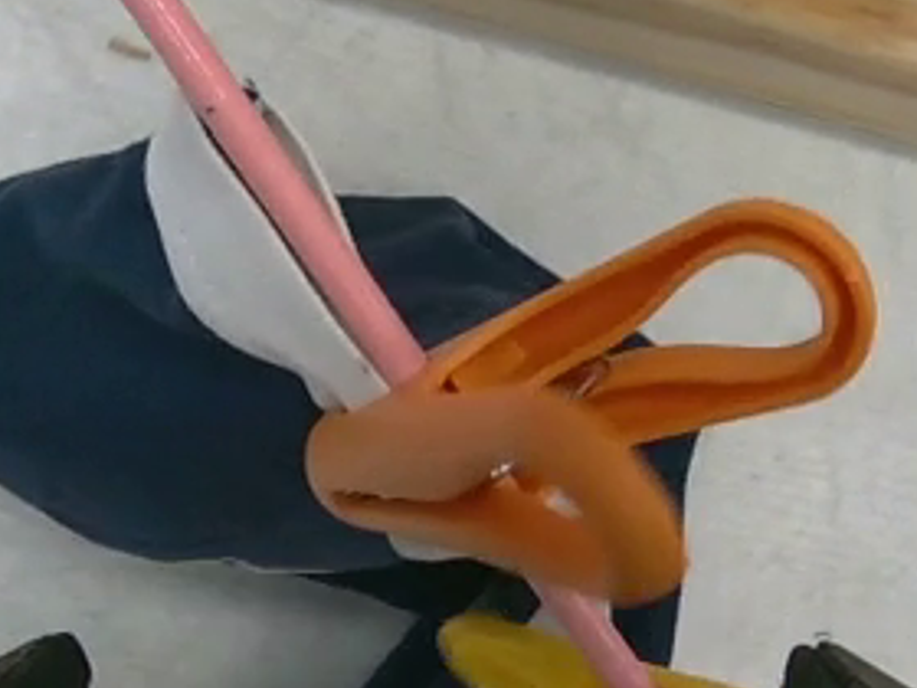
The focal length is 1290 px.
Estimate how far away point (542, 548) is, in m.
0.108
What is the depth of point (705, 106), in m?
0.354
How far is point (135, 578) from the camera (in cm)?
31.1
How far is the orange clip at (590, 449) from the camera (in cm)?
11.2
